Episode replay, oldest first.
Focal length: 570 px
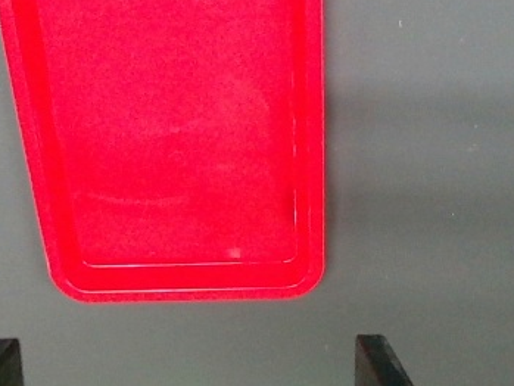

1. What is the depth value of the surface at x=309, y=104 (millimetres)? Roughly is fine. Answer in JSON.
{"value_mm": 492}
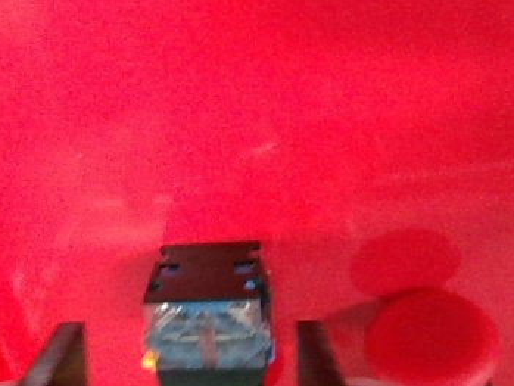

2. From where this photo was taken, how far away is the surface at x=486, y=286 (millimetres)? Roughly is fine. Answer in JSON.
{"value_mm": 188}
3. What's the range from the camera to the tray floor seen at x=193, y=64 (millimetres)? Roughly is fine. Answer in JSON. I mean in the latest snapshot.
{"value_mm": 152}
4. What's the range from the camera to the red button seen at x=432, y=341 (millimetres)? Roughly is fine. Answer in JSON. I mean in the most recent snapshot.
{"value_mm": 173}
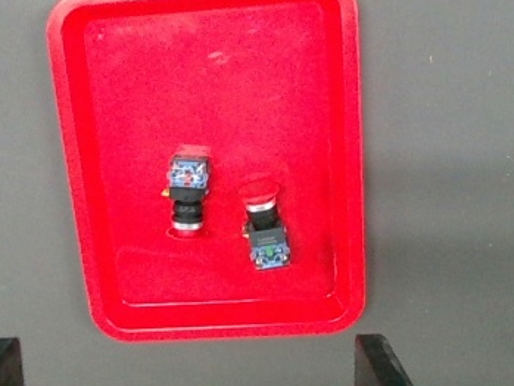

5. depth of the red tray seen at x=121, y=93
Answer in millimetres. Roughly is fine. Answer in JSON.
{"value_mm": 516}
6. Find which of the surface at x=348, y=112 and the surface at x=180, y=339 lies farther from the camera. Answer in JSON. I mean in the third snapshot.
{"value": "surface at x=180, y=339"}
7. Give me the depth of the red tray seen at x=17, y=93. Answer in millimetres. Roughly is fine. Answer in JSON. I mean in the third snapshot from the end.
{"value_mm": 478}
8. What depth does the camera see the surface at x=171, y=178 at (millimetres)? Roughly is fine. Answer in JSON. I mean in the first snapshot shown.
{"value_mm": 536}
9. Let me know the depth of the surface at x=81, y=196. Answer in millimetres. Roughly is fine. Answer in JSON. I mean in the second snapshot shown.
{"value_mm": 174}
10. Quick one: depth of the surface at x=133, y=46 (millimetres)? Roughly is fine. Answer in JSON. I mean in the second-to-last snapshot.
{"value_mm": 150}
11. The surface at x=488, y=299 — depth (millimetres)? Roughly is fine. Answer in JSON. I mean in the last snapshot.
{"value_mm": 578}
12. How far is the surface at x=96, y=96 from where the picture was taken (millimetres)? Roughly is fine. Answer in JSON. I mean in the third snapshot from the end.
{"value_mm": 504}
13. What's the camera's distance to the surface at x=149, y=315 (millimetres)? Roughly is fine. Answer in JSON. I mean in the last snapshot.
{"value_mm": 575}
